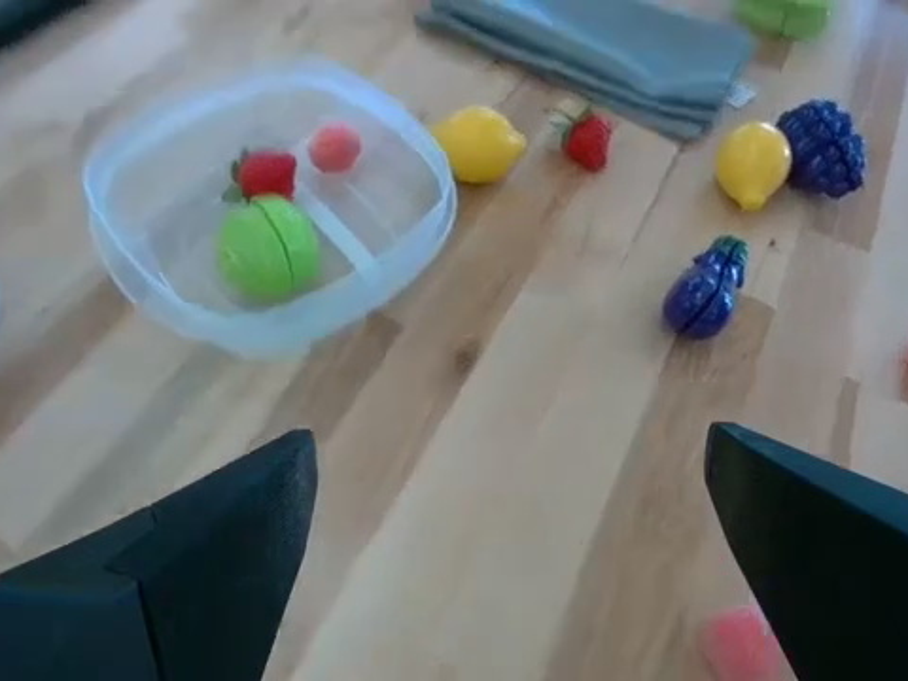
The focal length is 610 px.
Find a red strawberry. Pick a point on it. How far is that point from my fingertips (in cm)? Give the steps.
Where the fingertips would meet: at (509, 453), depth ~ 11.0 cm
Red strawberry: at (587, 135), depth ~ 38.5 cm
Forward = object depth - fingertip depth = 38.5 - 11.0 = 27.5 cm
Right of the fingertips ~ 7.5 cm
Down from the fingertips ~ -15.2 cm
Straight-line distance = sqrt(forward**2 + right**2 + down**2) = sqrt(27.5**2 + 7.5**2 + (-15.2)**2) = 32.3 cm
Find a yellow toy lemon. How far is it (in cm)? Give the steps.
Position in the image: (755, 150)
Edge pixels: (727, 136), (778, 187)
Apparent size = sqrt((778 - 727)**2 + (187 - 136)**2) = 72 px
Physical size ~ 4.4 cm
Distance = focal length * physical size / apparent size = 610 * 4.4 / 72 = 37.3 cm
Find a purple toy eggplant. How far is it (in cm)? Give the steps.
Position in the image: (700, 301)
Edge pixels: (689, 270), (735, 307)
Apparent size = sqrt((735 - 689)**2 + (307 - 270)**2) = 59 px
Physical size ~ 3.0 cm
Distance = focal length * physical size / apparent size = 610 * 3.0 / 59 = 31.0 cm
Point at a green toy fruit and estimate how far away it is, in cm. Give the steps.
Position in the image: (267, 254)
Edge pixels: (267, 197), (267, 301)
Apparent size = 301 - 197 = 104 px
Physical size ~ 5.3 cm
Distance = focal length * physical size / apparent size = 610 * 5.3 / 104 = 31.1 cm
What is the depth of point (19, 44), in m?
0.436
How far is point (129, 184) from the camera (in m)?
0.338
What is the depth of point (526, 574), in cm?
27.1
